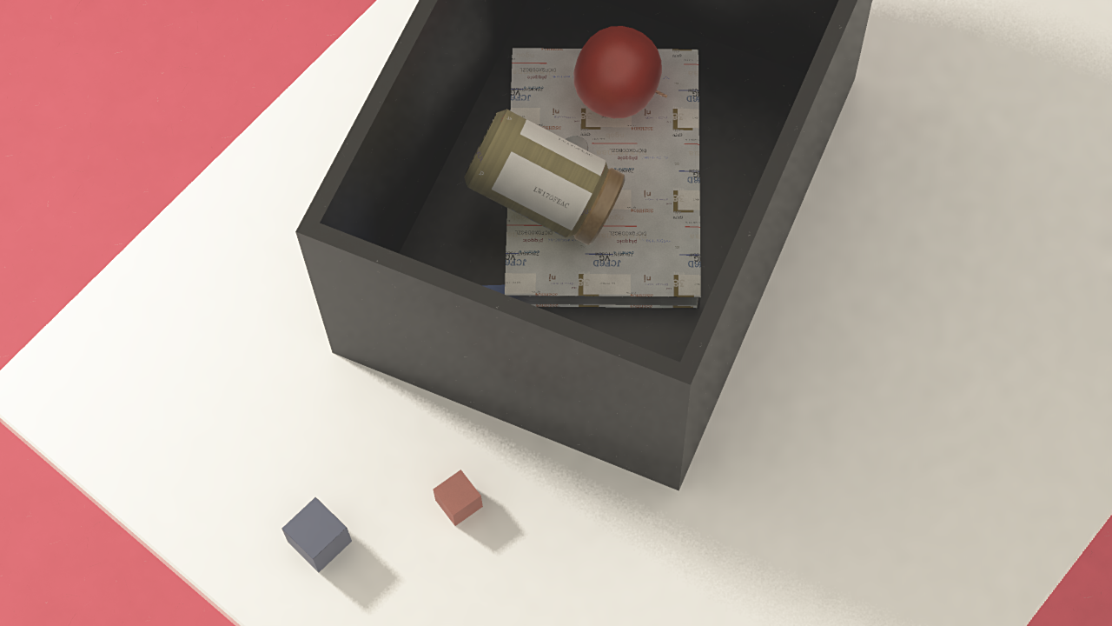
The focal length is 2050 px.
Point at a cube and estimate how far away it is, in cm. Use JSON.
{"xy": [316, 535], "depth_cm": 155.0}
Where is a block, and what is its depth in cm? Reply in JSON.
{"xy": [458, 497], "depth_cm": 156.9}
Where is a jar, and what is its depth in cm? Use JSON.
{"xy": [544, 177], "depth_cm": 159.4}
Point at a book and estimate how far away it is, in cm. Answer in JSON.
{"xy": [647, 203], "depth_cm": 166.9}
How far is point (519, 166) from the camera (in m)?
1.592
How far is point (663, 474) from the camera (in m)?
1.577
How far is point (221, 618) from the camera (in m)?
2.264
